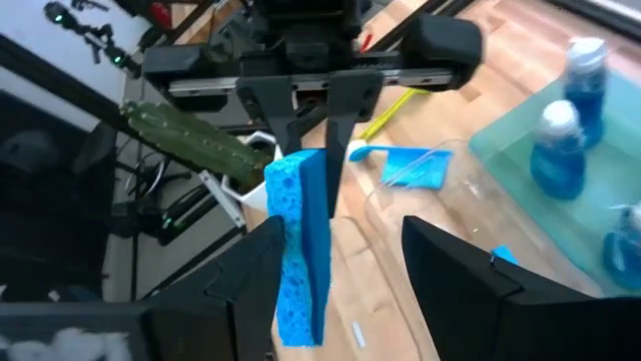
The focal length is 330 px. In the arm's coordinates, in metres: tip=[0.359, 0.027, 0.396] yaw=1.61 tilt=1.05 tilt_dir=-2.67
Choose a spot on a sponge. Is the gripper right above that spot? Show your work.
Sponge: at (301, 252)
Spot straight below the gripper: (525, 337)
Offset right in the image ≈ -0.014 m
Offset up in the image ≈ -0.005 m, ignoring height (the point only appears above the landing spot because of the viewpoint)
Image right, in the arm's axes = (cos(yaw), sin(yaw)) = (cos(1.61), sin(1.61)) = (-0.039, 0.999)
Image up, in the arm's axes = (-sin(yaw), cos(yaw)) = (-0.999, -0.039)
Move = offset right × image right + offset up × image up = -0.014 × (-0.039, 0.999) + (-0.005) × (-0.999, -0.039) = (0.006, -0.014) m
New position = tip + move = (0.359, 0.027) + (0.006, -0.014) = (0.365, 0.013) m
Length of the move = √(0.006² + (-0.014)²) = 0.015 m
Lined up (within 0.02 m)? 0.015 < 0.02, so yes
